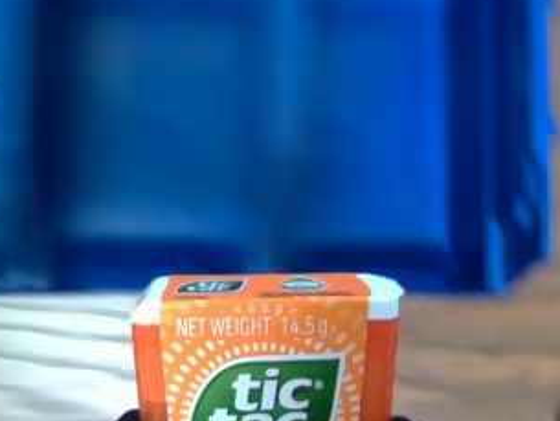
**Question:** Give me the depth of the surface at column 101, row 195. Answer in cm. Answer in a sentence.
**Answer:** Relative to the camera, the surface at column 101, row 195 sits at a depth of 27.8 centimeters.

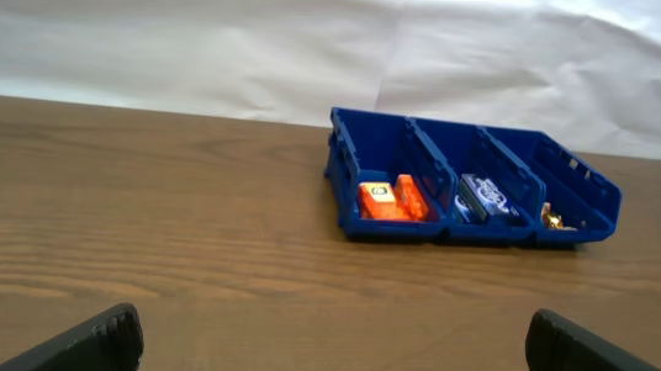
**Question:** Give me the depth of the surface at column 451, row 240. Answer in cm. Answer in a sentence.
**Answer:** Relative to the camera, the surface at column 451, row 240 sits at a depth of 43.2 centimeters.

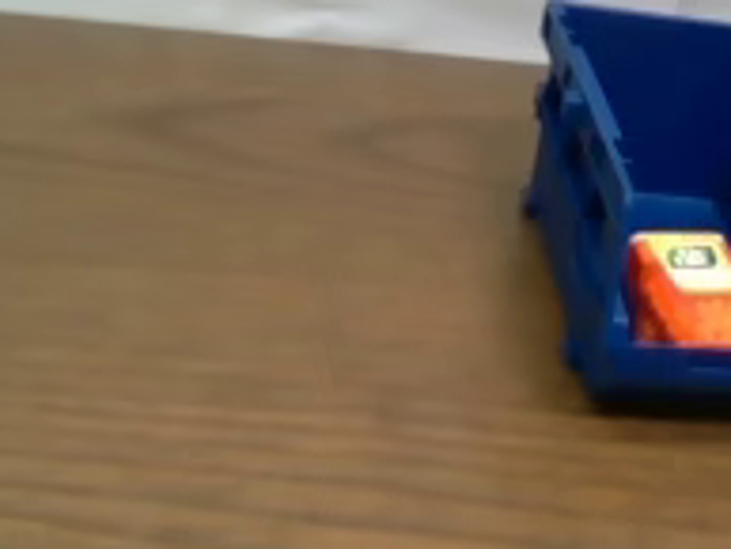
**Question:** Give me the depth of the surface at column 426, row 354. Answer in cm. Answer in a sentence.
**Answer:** Relative to the camera, the surface at column 426, row 354 sits at a depth of 41.6 centimeters.

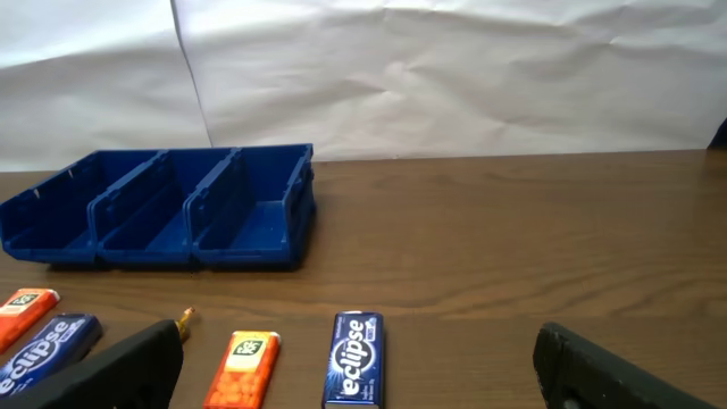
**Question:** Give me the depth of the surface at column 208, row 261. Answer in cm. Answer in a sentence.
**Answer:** Relative to the camera, the surface at column 208, row 261 sits at a depth of 37.1 centimeters.

